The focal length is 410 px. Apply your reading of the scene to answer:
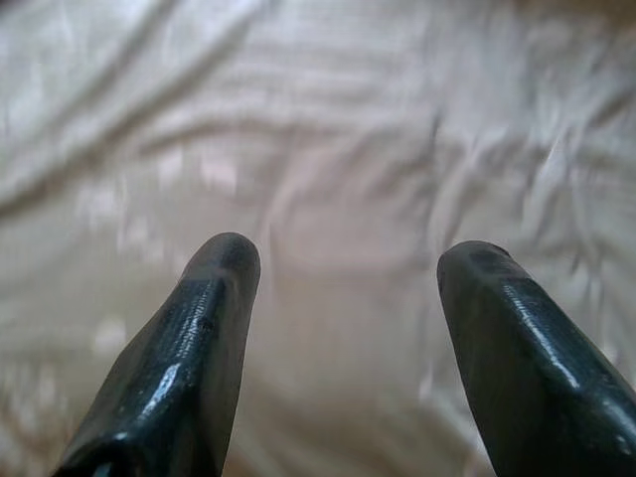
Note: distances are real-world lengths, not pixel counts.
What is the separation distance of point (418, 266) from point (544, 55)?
1.161 feet

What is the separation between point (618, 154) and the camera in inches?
16.79

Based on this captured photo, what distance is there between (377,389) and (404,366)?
0.027 metres

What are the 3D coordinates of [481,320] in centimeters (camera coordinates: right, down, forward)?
(3.2, 1.7, 7.8)

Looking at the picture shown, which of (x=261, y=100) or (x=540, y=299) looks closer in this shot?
(x=540, y=299)

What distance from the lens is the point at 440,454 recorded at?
11.08 inches

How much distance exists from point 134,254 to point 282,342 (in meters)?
0.129

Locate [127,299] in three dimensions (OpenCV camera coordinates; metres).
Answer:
(-0.137, 0.046, 0.288)

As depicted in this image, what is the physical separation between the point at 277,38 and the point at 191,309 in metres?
0.429

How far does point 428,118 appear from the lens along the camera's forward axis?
408 millimetres

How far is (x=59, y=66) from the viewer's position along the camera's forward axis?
36.9cm

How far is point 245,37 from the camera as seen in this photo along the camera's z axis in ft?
1.388

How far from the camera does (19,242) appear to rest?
29.4 centimetres

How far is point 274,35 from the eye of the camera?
432 mm

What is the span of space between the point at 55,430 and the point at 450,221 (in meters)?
0.336

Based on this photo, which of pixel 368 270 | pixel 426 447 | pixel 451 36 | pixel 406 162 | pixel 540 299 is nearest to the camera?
pixel 540 299

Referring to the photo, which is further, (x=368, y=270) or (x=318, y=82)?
(x=318, y=82)

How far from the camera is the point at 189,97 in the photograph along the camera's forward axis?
1.231ft

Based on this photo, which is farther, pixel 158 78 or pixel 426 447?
pixel 158 78

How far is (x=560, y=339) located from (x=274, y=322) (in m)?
0.249

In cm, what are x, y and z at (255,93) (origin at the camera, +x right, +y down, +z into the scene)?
(-6.0, -13.8, 38.9)

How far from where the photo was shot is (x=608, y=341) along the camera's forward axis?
0.325 metres

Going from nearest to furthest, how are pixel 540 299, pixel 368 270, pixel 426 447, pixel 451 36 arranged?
pixel 540 299, pixel 426 447, pixel 368 270, pixel 451 36
